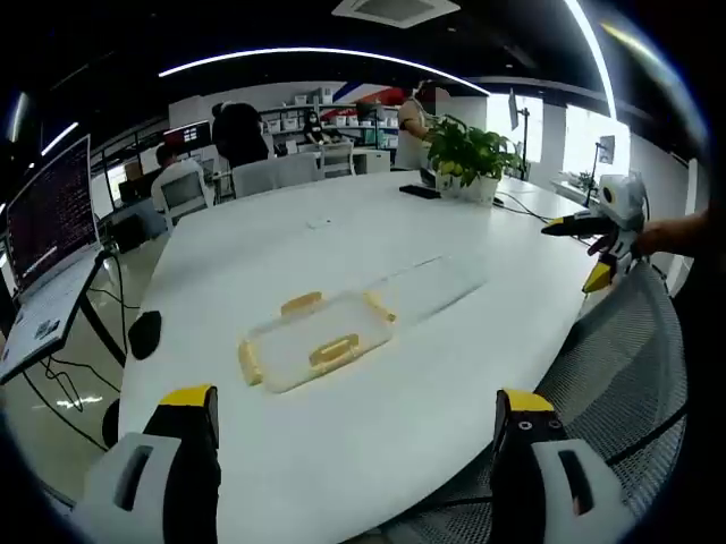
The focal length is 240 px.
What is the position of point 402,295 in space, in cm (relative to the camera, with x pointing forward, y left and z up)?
(36.5, -6.6, -2.3)

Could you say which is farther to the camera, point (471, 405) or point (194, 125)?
point (194, 125)

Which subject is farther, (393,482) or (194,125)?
(194,125)

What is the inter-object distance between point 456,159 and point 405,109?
97.3 cm

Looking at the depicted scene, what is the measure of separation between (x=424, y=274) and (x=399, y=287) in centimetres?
6.0

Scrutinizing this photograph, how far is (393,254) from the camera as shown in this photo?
471 millimetres

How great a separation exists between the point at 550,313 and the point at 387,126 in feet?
19.489

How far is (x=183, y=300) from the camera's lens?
1.186ft

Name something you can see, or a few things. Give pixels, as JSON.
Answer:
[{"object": "clear food container", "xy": [315, 339]}]

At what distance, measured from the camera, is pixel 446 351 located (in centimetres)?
27.2

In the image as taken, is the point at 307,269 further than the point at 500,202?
No

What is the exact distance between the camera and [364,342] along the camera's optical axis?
0.288 metres

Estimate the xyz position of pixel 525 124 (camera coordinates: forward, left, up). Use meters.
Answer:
(1.488, -1.574, 1.480)

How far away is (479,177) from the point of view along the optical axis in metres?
0.738

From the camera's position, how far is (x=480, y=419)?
19.3 cm

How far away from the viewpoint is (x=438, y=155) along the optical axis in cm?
82.7

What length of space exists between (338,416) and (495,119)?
22.389 feet

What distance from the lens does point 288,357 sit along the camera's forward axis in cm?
27.0
